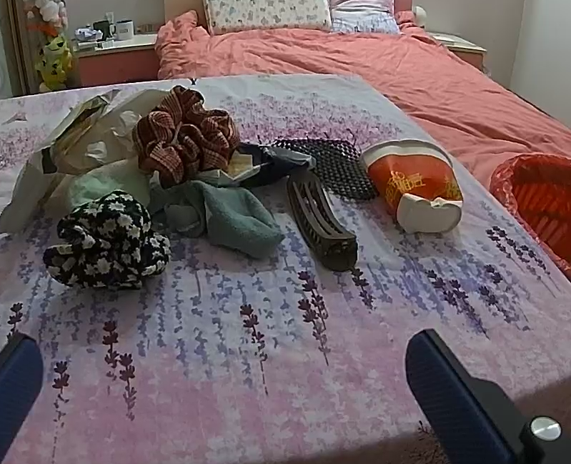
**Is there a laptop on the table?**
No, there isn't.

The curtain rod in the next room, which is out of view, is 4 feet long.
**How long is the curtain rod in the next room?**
The curtain rod in the next room is 4 feet long.

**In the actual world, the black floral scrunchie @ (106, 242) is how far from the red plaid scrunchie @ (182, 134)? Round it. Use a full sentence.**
Between the black floral scrunchie @ (106, 242) and the red plaid scrunchie @ (182, 134), the distance is 11 cm.

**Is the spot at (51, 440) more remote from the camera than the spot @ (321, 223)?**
No

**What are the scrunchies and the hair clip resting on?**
A table with a floral-patterned cover

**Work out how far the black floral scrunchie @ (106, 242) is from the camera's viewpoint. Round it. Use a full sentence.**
The black floral scrunchie @ (106, 242) lies at roughly 26 cm from the camera.

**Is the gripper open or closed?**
Open

